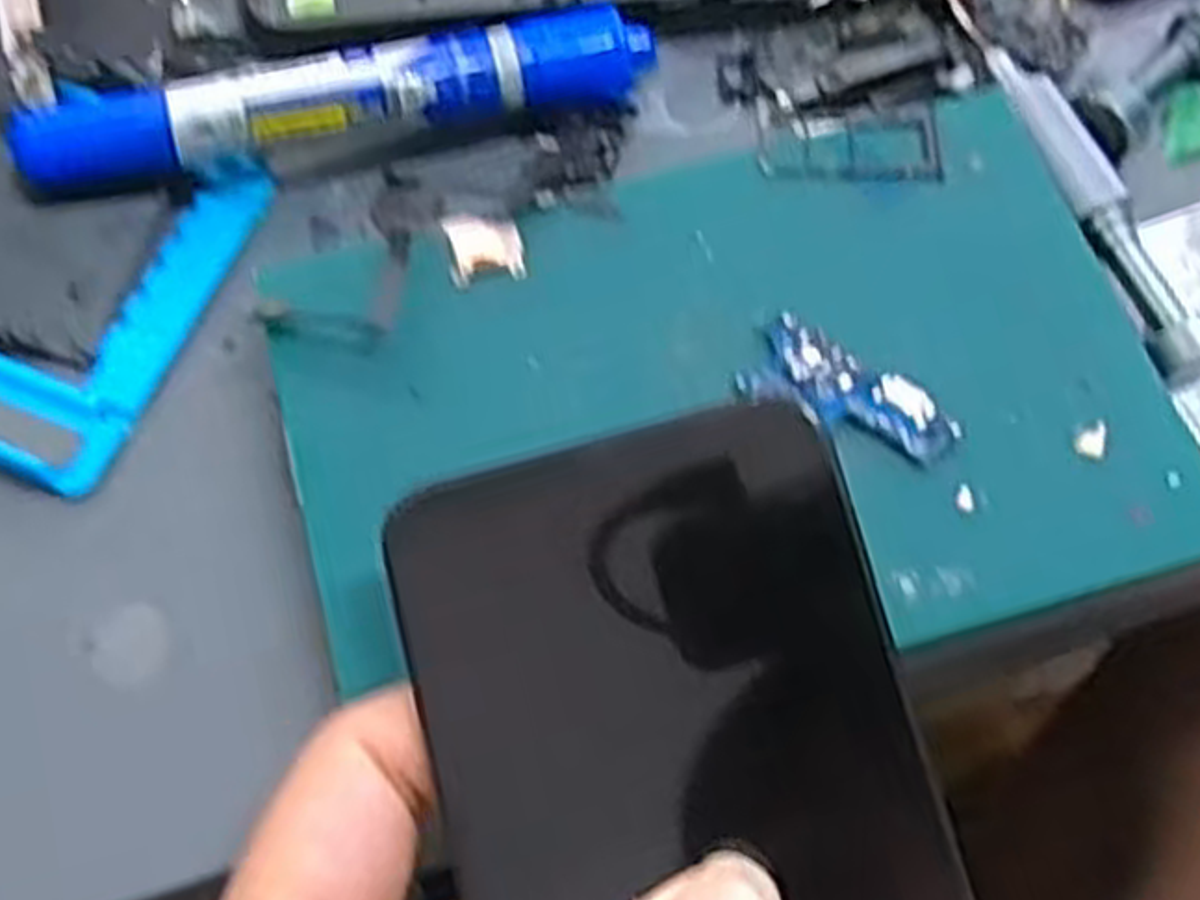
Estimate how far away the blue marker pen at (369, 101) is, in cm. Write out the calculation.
Edges: (12, 155), (655, 46)
Actual span across the view ≈ 14.1 cm
Span in pixels = √((655 - 12)² + (155 - 46)²) = 652 px
Focal length ≈ 1400 px
Depth = focal length · actual span / span in pixels = 1400 · 14.1 / 652 = 30.3 cm
